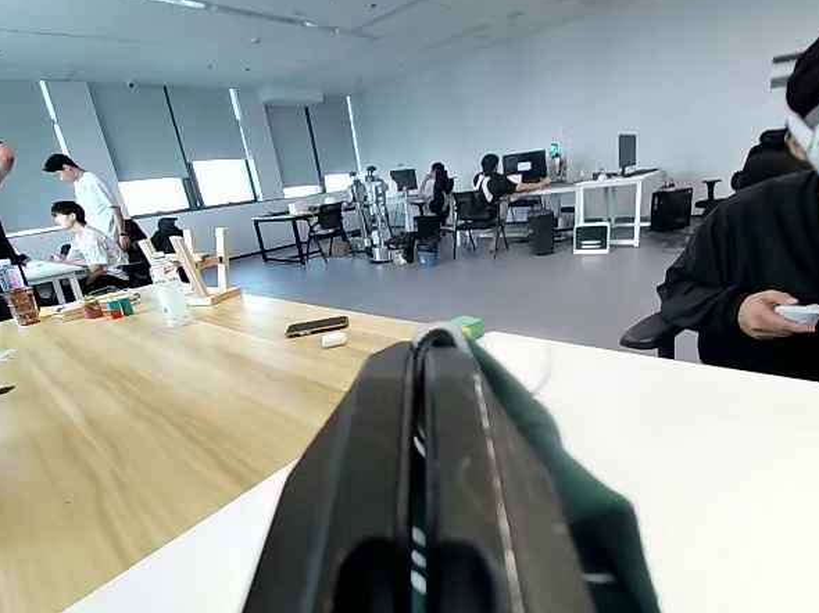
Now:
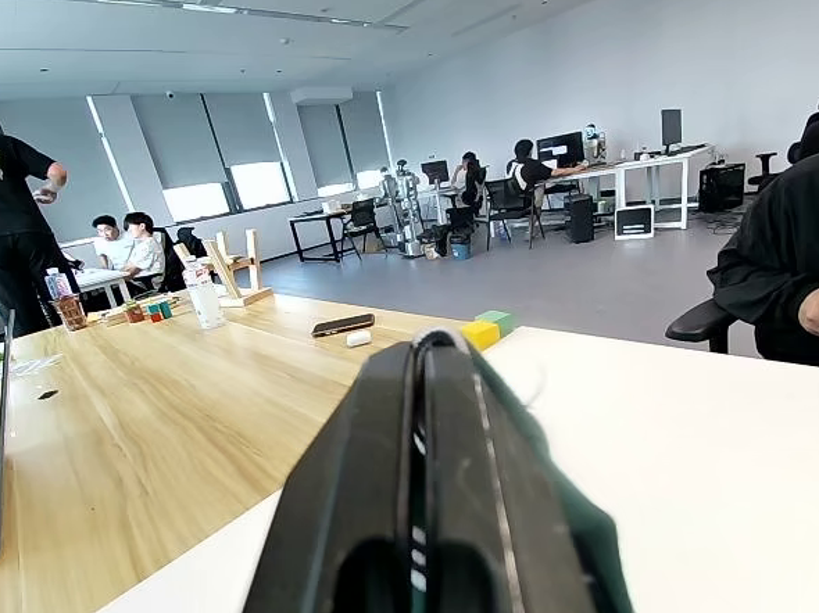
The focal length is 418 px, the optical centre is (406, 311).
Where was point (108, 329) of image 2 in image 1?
[64, 325]
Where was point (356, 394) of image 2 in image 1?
on the gripper
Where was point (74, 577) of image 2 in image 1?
[54, 568]
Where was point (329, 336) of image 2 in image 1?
[303, 336]
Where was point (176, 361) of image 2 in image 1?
[144, 358]
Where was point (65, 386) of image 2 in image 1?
[23, 382]
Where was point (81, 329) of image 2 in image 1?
[34, 324]
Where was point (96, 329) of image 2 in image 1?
[50, 324]
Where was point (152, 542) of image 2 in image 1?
[135, 532]
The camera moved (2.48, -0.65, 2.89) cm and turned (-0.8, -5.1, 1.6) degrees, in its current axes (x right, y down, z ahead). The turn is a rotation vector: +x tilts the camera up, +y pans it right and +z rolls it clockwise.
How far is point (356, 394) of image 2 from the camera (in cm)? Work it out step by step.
Match in image 1: it moves with the camera, so can't triangulate
Estimated depth ≈ 7.4 cm
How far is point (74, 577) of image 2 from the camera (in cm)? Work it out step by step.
Match in image 1: (54, 568)
Lens distortion: small
Without the rotation = (54, 568) rotated by (0.8, 5.1, -1.6) degrees = (122, 552)
Parallax in x = 122 - 74 = 48 px
Pixels from centre = 122 - 406 = -284 px
Depth = (focal length × move right - pixels from centre × move ahead) / parallax = (418 × 2.48 - (-284) × 2.89) / 48 = (1036.64 - (-820.76)) / 48 = 1857.4 / 48 = 38.7 cm
